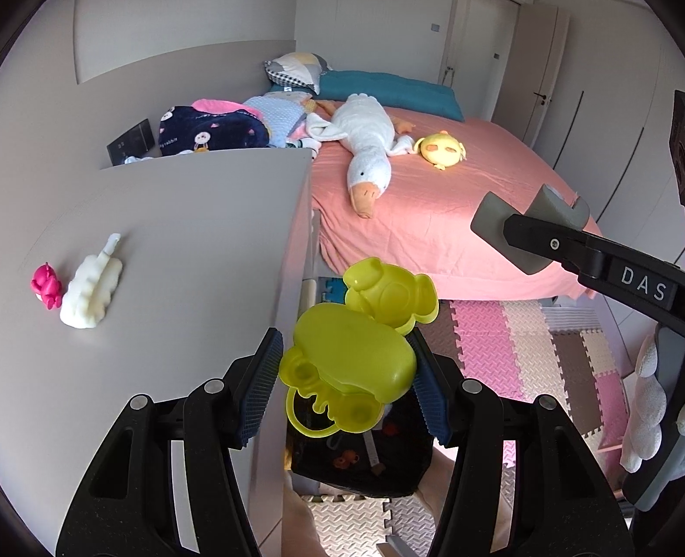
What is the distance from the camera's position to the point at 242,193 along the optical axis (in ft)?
0.987

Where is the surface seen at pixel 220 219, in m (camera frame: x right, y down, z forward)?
(-0.134, -0.065, 0.269)

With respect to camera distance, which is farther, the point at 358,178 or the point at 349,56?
the point at 349,56

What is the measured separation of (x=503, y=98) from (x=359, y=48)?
5.990ft

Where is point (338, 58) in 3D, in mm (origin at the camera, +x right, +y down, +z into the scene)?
(-47, -2260, 2077)

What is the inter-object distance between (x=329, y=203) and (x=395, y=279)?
0.726 m

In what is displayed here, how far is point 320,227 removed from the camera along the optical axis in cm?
84.9

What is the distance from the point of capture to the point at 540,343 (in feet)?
3.314

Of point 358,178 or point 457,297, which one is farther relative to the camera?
point 457,297

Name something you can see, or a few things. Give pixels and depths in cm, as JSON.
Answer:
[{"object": "black bag", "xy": [365, 467], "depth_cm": 66.7}, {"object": "desk", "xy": [169, 240], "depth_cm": 24.3}]

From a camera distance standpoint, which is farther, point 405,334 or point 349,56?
point 349,56

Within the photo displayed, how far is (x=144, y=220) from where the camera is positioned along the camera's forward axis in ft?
0.863

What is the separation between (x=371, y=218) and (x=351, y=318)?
0.745 m

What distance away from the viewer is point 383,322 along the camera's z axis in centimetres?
10.9

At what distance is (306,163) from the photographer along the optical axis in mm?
359

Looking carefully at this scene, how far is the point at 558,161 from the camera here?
1686mm

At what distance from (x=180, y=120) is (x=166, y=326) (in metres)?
0.610

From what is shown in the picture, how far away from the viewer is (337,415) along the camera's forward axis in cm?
9.4
